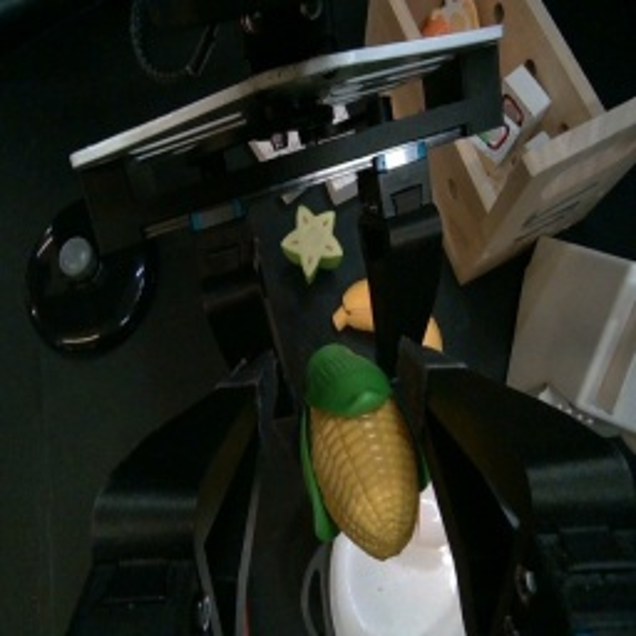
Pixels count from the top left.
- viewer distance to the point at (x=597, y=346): 23.1 cm
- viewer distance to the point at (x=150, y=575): 7.0 cm
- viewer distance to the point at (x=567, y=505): 7.2 cm
